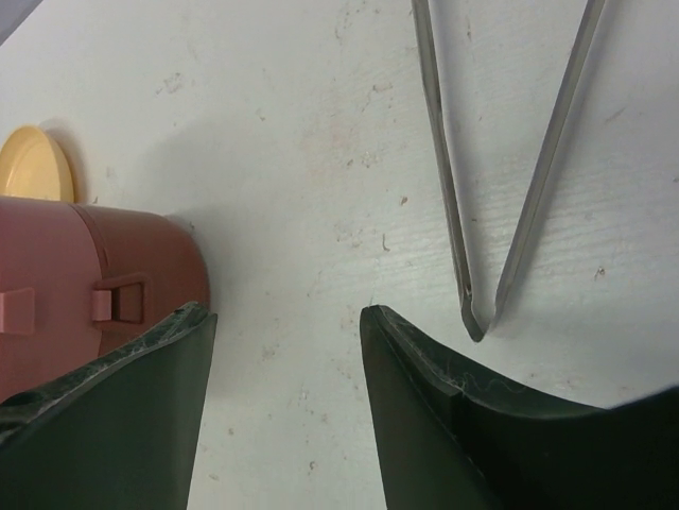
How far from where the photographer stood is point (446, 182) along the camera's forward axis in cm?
26.2

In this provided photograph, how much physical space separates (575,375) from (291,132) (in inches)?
8.90

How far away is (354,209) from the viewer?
0.296m

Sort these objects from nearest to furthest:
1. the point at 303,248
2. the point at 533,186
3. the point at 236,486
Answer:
the point at 533,186, the point at 303,248, the point at 236,486

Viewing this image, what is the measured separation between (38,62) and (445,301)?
0.576m

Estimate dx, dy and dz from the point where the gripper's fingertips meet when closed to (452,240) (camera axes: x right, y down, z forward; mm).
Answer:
(79, -26, 110)

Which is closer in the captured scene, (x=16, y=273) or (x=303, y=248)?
(x=16, y=273)

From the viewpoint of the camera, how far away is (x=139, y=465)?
78 millimetres

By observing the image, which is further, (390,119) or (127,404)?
(390,119)

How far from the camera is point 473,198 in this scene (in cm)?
25.7

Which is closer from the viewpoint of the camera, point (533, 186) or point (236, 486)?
point (533, 186)

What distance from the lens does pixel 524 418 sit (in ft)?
0.164

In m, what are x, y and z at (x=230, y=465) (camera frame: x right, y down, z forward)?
(-0.084, 0.163, 0.349)

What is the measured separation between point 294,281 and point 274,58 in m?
0.163

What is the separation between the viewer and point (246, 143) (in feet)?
1.137

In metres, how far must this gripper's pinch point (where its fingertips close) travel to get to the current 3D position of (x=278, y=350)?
0.187

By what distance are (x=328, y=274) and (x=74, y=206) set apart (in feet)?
0.591

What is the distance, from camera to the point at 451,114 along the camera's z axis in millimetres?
264

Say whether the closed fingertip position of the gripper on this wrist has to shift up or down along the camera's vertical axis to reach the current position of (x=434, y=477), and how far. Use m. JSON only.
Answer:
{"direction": "down", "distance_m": 0.019}

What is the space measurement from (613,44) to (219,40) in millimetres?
275

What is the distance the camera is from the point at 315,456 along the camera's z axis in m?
0.308

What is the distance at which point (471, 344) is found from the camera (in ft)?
0.838

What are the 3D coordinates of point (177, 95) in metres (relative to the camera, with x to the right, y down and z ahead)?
(-0.142, -0.140, 0.391)

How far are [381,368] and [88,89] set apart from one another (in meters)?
0.497

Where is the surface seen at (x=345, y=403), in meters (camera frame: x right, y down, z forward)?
(0.003, 0.095, 0.297)

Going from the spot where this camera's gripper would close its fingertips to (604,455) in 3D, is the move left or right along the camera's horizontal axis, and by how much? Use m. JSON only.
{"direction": "right", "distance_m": 0.041}

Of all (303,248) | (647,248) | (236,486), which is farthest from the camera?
(236,486)
